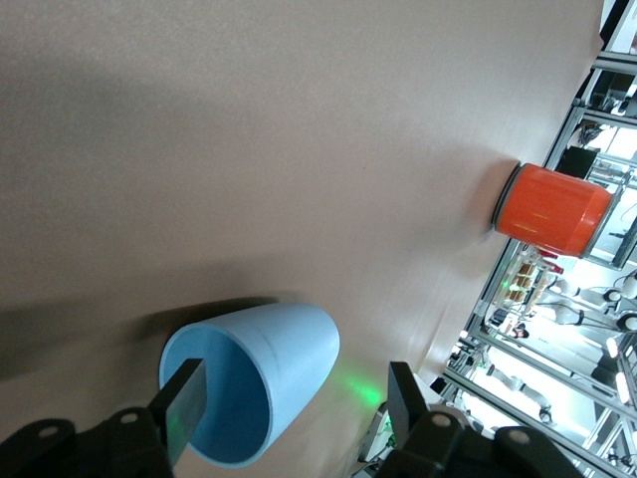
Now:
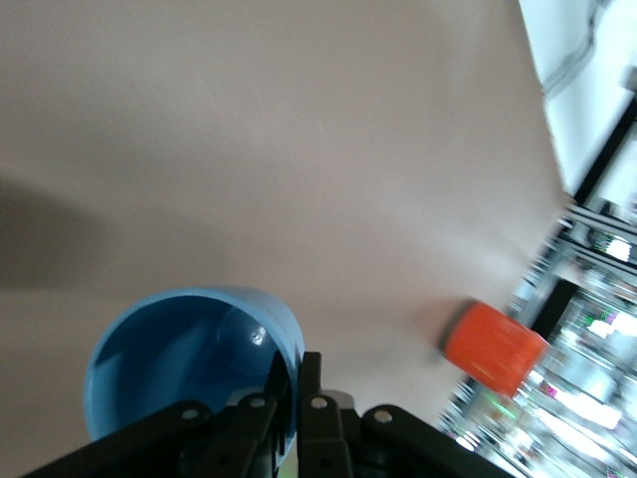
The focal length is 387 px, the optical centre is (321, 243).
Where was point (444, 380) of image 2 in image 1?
[485, 262]
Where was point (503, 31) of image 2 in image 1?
out of view
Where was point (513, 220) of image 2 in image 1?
[560, 64]
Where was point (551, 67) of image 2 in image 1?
out of view
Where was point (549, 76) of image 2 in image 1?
out of view
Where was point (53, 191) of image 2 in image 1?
out of view
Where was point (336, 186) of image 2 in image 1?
out of view
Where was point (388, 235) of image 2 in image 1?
[486, 56]
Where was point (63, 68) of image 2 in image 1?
out of view
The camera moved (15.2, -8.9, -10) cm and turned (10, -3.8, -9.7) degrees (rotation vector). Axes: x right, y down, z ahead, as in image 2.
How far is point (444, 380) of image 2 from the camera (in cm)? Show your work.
Match in image 1: (485, 262)
Lens distortion: small
With the camera's turn undone = (485, 262) rotated by (-10, 3.8, 9.7) degrees = (510, 364)
Shift in x = 510 - 444 = 66 px
Pixels from centre = 510 - 321 = 189 px
Depth = (focal length * move right - pixels from centre * move ahead) / shift = (387 * 15.2 - 189 * (-10)) / 66 = (5882.4 - (-1890)) / 66 = 7772.4 / 66 = 117.8 cm
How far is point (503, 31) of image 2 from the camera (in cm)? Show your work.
Match in image 1: out of view, so can't triangulate
Depth by eye ≈ 53.2 cm
